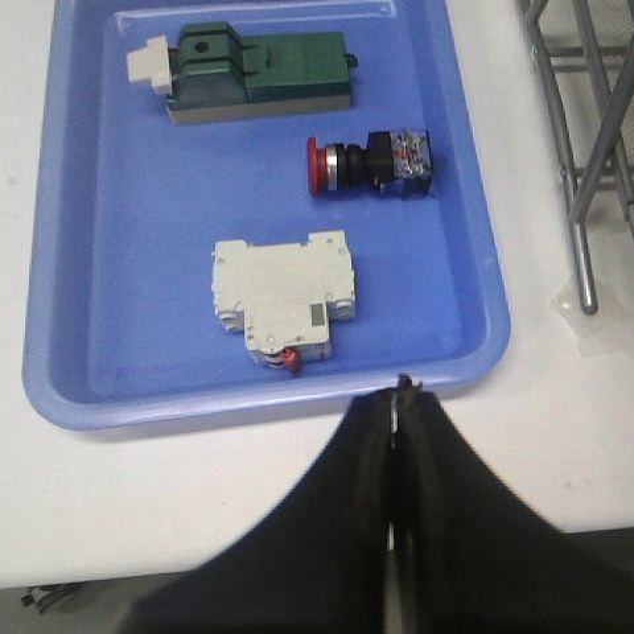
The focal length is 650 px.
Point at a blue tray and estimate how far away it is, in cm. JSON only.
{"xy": [128, 346], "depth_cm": 37.3}
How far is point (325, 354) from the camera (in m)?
0.365
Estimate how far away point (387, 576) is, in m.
0.094
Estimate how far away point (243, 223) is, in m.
0.407
